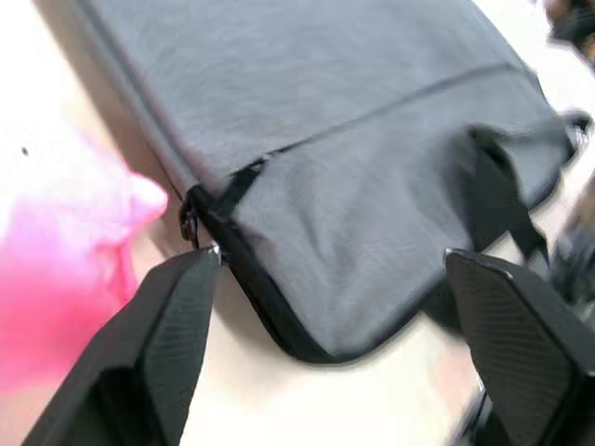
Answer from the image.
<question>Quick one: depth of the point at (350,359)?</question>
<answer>~13 centimeters</answer>
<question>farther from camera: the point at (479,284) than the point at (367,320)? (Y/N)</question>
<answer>N</answer>
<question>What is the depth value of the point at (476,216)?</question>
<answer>~19 centimeters</answer>
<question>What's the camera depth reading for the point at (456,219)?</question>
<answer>~19 centimeters</answer>
